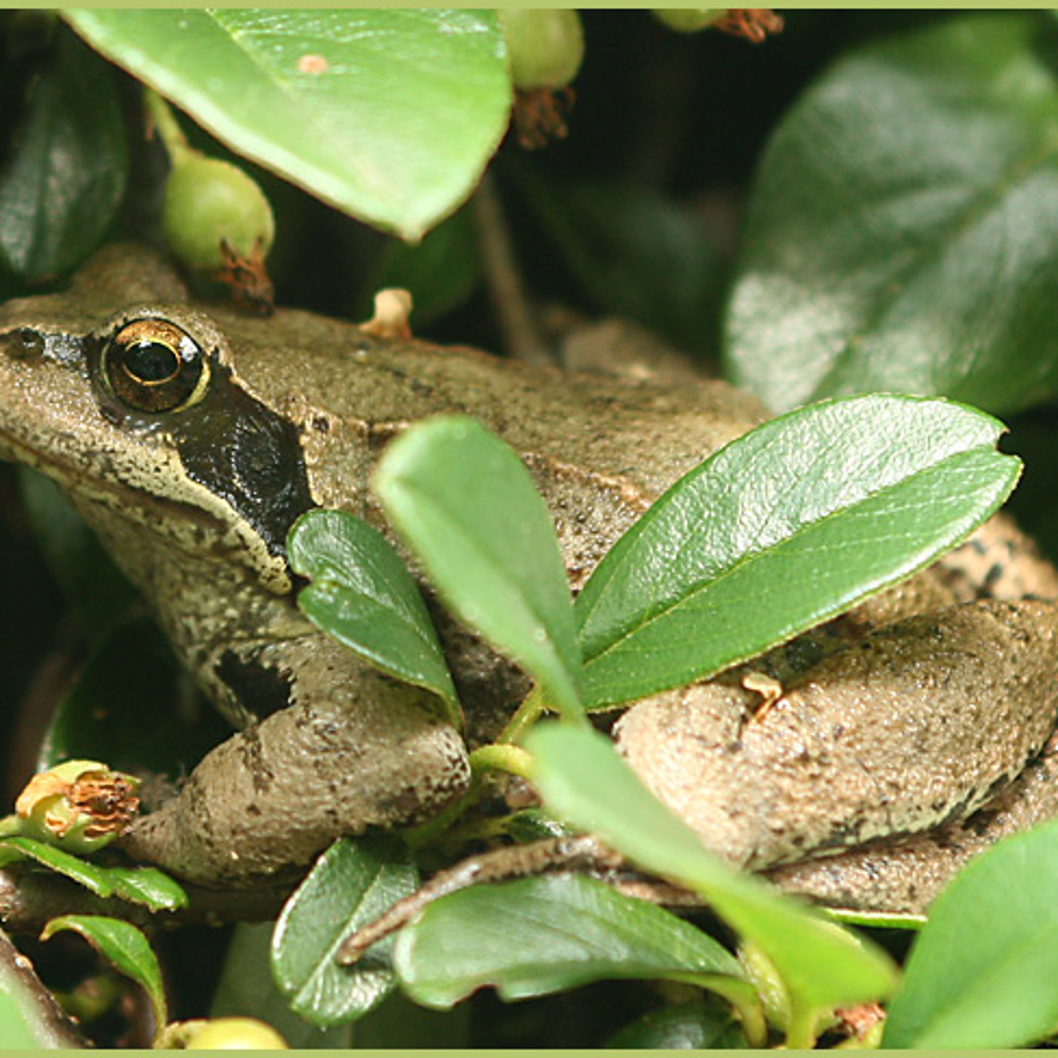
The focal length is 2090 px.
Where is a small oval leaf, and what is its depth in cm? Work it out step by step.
Location: (785, 538)
Opposite edges: (586, 647), (994, 421)
Size in pixels = sqrt((994 - 586)^2 + (647 - 421)^2) = 466 px
True size ≈ 2.2 cm
Depth = focal length * true size / size in pixels = 2090 * 2.2 / 466 = 9.9 cm
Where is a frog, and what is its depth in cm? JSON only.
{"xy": [601, 449], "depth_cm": 12.4}
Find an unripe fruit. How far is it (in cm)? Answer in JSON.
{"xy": [213, 213], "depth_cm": 12.4}
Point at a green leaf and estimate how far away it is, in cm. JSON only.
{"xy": [961, 222], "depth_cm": 13.6}
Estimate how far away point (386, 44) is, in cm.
9.8
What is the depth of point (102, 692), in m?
0.12
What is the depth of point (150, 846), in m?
0.12
